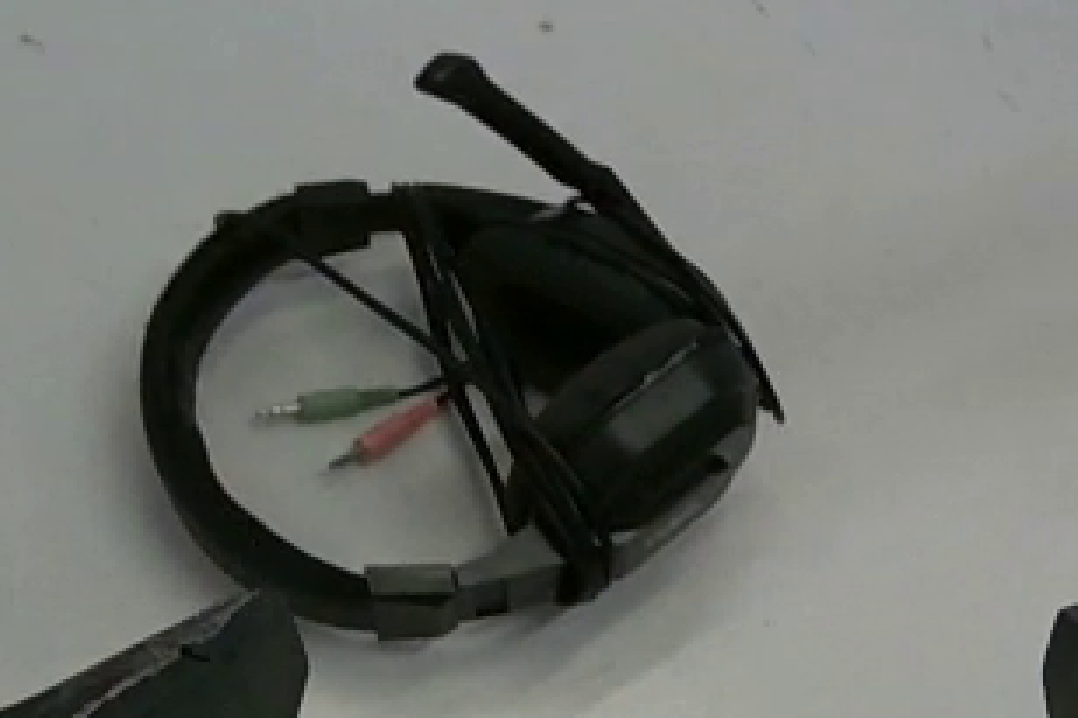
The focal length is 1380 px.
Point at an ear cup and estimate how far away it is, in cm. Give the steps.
Pixel: (659, 411)
Edge pixels: (611, 347), (695, 481)
Apparent size = sqrt((695 - 611)**2 + (481 - 347)**2) = 158 px
Physical size ~ 4.7 cm
Distance from the camera = focal length * physical size / apparent size = 1380 * 4.7 / 158 = 41.1 cm
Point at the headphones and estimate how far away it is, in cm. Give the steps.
Pixel: (575, 306)
Edge pixels: (219, 565), (645, 218)
Apparent size = sqrt((645 - 219)**2 + (565 - 218)**2) = 549 px
Physical size ~ 17.7 cm
Distance from the camera = focal length * physical size / apparent size = 1380 * 17.7 / 549 = 44.5 cm
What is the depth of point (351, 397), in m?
0.458
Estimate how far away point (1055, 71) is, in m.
0.700
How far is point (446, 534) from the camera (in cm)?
44.4
